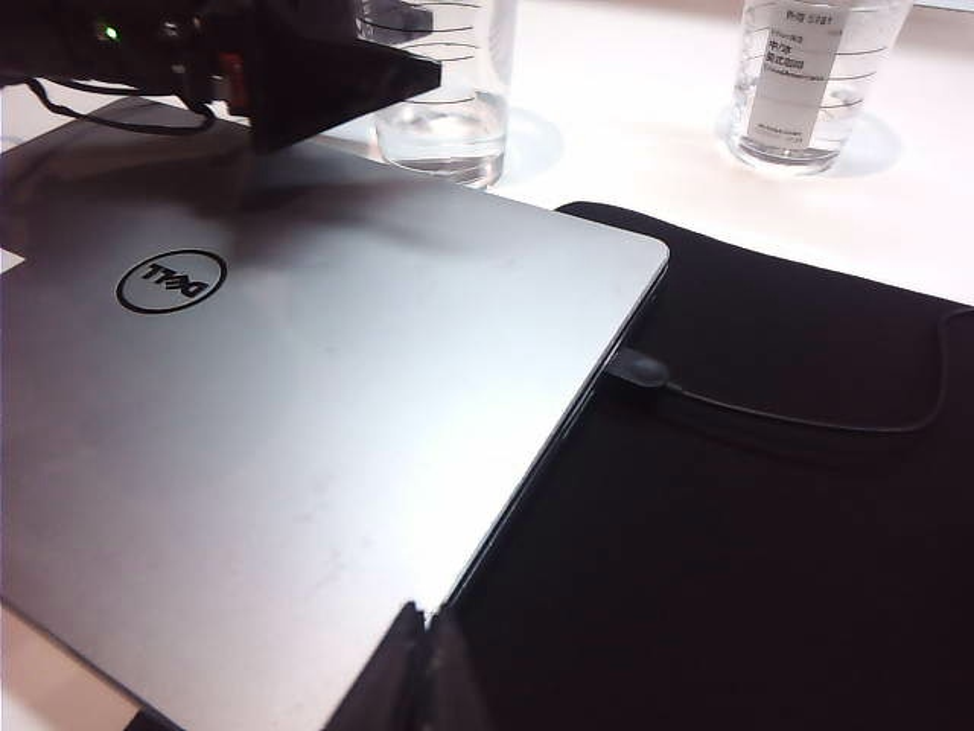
- the laptop at pixel (x=303, y=442) sideways distance from gripper: left by 2 inches
- depth to the laptop at pixel (x=303, y=442): 8 inches
